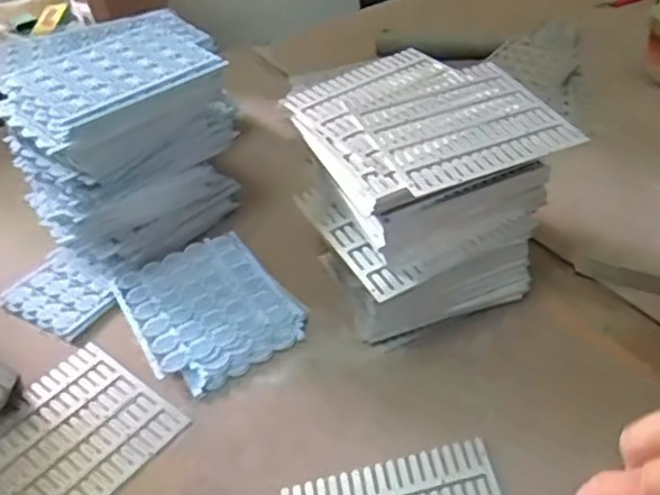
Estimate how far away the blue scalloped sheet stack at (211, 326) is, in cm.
47.1
